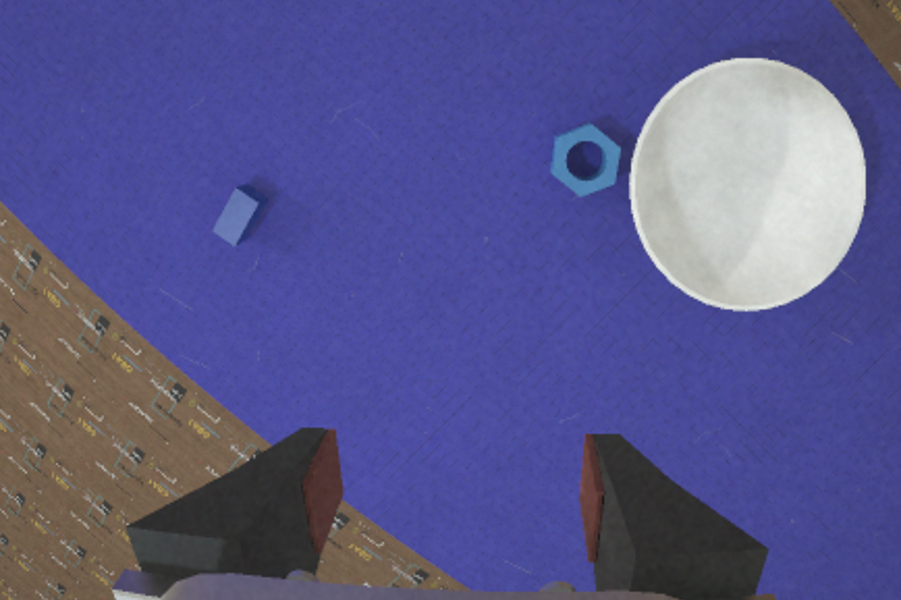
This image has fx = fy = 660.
What is the depth value of the bowl located at column 748, row 183 in centimeters? Answer in JSON.
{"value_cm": 39}
alignment move for the block located at column 239, row 214 in centimeters? Answer in JSON. Positive means right and down.
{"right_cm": -16, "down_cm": 0}
how far left-right is the nut located at column 594, row 179 relative to the hand
Report lengths in centimeters. Answer in JSON. Use signs: + is right.
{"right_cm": 6}
Tell me the gap between the fingertips and the spot at column 250, row 295. Report lengths in centimeters. Answer in JSON.
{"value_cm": 35}
How far must the fingertips go to be at the spot at column 650, row 335 in centimeters? Answer in JSON.
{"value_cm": 32}
how much sideways and how much vertical for the gripper to target the bowl located at column 748, row 183
Report lengths in centimeters. Answer in JSON. Use signs: + is right and down.
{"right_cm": 16, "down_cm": -2}
Along the approach direction, how far must the gripper still advance to reach the nut located at column 594, row 179 in centimeters? Answer in JSON.
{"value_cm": 27}
